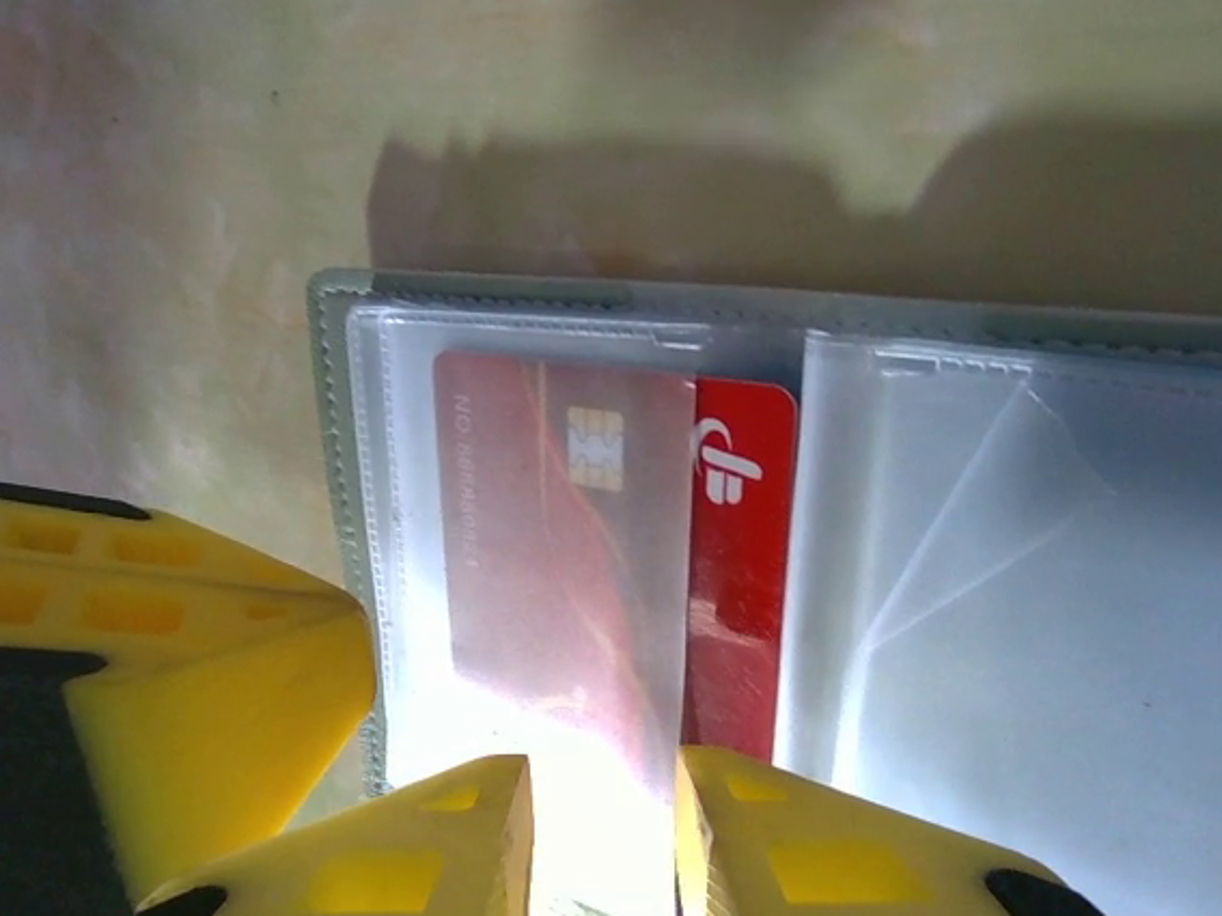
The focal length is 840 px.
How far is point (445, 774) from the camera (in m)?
0.085
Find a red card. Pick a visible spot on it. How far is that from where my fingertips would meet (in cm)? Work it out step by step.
Where the fingertips would meet: at (603, 791), depth ≈ 9.3 cm
Red card: at (746, 419), depth ≈ 9.8 cm
Ahead = object depth − fingertip depth = 9.8 − 9.3 = 0.5 cm
Right of the fingertips ≈ 1.7 cm
Down from the fingertips ≈ -4.2 cm
Total distance = √(ahead² + right² + down²) = √(0.5² + 1.7² + (-4.2)²) = 4.6 cm
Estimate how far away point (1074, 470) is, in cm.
8.0
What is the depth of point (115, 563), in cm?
10.1
